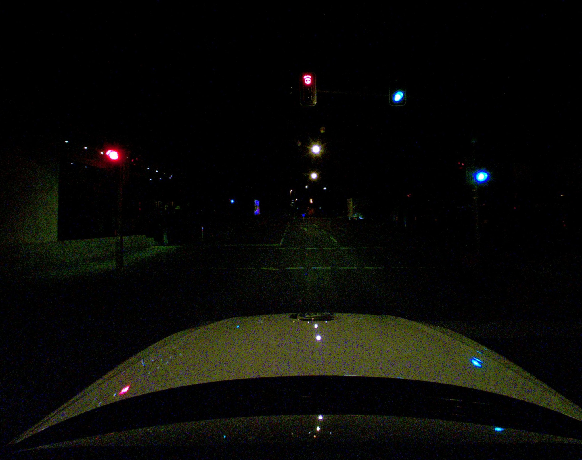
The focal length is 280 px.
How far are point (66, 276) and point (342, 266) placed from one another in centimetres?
663

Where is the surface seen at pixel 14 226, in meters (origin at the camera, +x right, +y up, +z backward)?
(-6.25, 0.09, -6.74)

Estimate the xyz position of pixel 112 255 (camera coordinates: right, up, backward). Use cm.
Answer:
(-590, -81, -974)

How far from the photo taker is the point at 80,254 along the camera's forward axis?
8.55 meters

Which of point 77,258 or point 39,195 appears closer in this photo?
point 39,195

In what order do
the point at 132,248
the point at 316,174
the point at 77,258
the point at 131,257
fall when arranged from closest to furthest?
the point at 77,258 < the point at 131,257 < the point at 132,248 < the point at 316,174

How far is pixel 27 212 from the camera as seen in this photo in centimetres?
699

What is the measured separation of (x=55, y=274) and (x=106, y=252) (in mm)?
2455

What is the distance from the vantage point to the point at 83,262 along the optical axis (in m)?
8.55

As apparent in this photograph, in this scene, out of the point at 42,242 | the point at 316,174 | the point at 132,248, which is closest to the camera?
the point at 42,242

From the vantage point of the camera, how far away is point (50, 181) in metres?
7.52

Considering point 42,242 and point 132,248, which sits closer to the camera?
point 42,242

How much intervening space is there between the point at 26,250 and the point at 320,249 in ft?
27.5

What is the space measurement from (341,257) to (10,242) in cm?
833

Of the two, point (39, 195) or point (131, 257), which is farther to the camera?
point (131, 257)

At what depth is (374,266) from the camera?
24.3 feet

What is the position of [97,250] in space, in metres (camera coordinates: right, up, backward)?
(-6.00, -0.61, -9.13)

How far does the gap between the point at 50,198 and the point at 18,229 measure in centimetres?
108

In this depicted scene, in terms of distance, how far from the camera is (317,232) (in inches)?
776

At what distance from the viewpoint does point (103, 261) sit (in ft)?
28.9

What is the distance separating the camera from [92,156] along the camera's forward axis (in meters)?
8.42

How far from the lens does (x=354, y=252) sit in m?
10.1

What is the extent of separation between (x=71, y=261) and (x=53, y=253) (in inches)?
25.0
